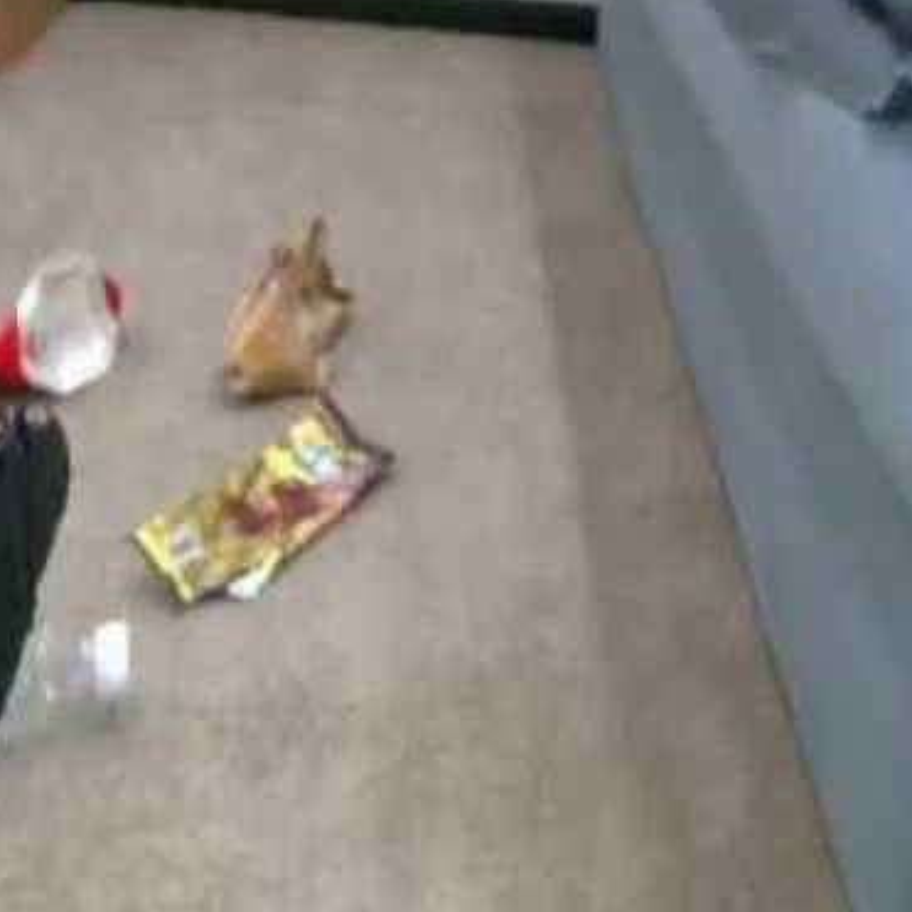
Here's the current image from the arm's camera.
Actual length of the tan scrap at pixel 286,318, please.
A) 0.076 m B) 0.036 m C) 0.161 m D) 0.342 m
C
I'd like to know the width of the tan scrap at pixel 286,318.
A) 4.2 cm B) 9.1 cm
B
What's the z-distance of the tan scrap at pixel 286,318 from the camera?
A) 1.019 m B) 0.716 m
A
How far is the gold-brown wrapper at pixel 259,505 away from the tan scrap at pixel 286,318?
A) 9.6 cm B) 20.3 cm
B
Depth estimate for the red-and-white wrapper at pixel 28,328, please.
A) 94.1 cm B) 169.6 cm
A
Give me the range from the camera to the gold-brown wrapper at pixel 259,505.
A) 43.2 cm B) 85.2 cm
B
